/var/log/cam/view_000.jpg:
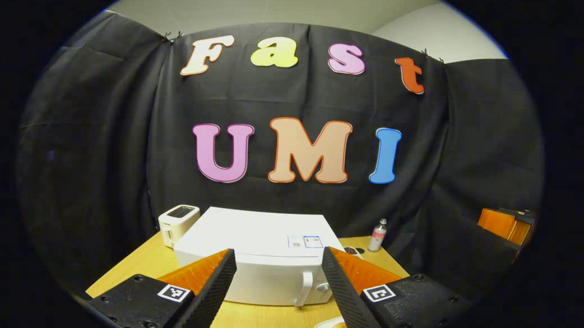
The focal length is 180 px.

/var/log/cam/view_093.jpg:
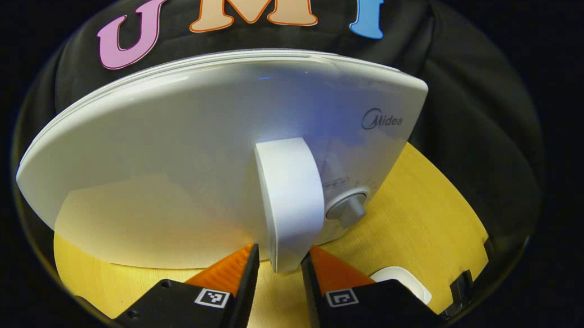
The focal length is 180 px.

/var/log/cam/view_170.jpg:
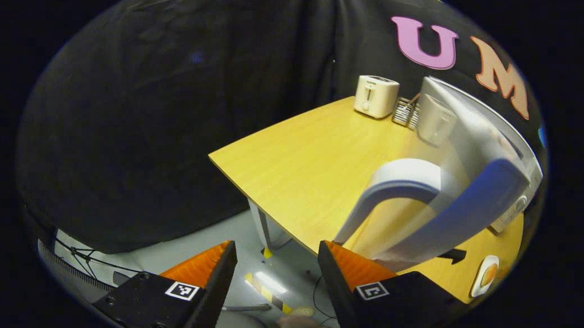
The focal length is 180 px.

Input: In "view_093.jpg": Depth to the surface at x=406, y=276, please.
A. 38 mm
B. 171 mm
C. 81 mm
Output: B
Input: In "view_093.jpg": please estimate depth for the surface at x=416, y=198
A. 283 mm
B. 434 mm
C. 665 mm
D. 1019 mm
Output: A
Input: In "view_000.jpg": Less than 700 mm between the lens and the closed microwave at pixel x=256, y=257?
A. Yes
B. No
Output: A
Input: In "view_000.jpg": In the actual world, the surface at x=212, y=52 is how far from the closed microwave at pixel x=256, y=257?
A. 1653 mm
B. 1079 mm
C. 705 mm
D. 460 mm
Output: B
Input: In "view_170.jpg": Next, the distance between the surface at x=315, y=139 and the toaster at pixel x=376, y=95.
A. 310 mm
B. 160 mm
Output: A
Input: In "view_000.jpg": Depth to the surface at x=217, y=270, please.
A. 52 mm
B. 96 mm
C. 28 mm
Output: B
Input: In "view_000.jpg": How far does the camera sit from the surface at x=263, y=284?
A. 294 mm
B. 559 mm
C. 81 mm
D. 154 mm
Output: A
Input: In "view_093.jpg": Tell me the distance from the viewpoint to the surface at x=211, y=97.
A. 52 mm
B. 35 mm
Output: A
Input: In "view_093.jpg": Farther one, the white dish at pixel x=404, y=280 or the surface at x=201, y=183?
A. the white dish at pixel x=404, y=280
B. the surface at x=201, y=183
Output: A
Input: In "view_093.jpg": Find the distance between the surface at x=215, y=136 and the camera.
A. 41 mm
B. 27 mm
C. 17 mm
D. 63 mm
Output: D
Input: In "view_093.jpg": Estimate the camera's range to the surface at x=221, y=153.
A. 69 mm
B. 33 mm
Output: A
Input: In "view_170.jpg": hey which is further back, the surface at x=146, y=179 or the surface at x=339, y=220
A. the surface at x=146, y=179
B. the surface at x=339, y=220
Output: A
